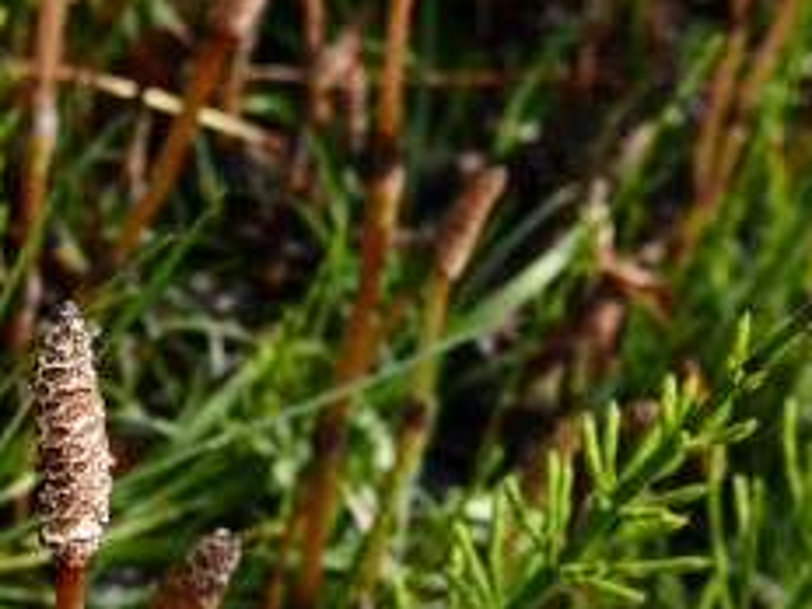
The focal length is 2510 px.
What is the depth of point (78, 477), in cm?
25.9
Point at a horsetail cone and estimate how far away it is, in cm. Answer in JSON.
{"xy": [71, 442], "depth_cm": 25.7}
